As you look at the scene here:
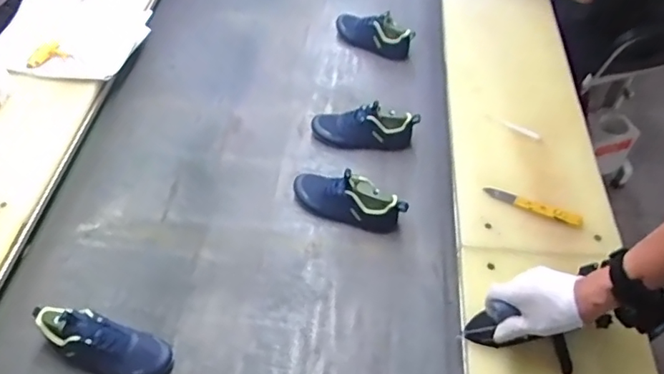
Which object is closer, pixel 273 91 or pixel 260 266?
pixel 260 266

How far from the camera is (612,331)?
758 millimetres

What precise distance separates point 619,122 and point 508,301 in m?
1.70

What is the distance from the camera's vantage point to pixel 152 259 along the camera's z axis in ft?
3.04

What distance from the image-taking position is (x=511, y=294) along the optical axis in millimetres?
694

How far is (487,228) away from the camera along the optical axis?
3.003ft

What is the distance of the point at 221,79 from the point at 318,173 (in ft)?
1.23

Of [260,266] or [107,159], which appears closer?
[260,266]

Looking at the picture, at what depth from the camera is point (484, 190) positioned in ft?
3.20

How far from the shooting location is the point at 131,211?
39.87 inches

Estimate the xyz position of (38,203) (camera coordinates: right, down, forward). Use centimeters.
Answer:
(-55.4, 3.0, 97.6)

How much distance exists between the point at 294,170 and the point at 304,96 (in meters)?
0.25

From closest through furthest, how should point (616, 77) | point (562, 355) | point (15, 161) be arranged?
point (562, 355) → point (15, 161) → point (616, 77)

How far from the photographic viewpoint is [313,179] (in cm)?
102.7

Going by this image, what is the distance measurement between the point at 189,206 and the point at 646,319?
770mm

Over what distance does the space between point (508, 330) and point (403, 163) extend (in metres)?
0.48

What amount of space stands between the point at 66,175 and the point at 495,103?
92.1 centimetres

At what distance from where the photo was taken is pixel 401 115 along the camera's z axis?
3.601 feet

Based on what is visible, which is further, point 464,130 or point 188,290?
point 464,130

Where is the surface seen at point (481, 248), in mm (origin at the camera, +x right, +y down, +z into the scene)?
(258, 106, 890)

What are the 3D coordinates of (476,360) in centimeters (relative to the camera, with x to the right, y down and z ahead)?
(21.3, 25.4, 76.3)

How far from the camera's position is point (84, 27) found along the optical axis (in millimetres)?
1311

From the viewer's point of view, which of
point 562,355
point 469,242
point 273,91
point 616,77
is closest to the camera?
point 562,355
